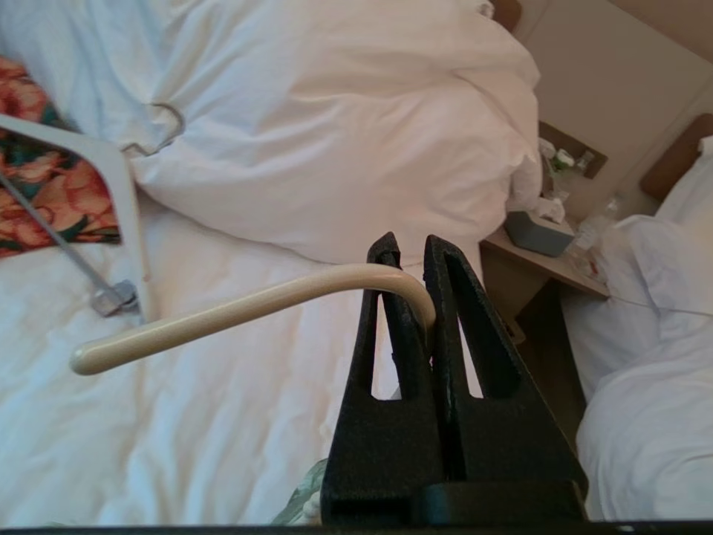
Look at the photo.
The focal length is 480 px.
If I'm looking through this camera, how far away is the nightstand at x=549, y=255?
about 53.8 in
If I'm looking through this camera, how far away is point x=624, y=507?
about 32.8 in
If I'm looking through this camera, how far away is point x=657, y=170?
about 60.6 in
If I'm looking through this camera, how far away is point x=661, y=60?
about 53.7 in
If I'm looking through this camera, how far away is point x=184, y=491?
about 18.5 in
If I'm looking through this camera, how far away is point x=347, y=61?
about 27.9 in
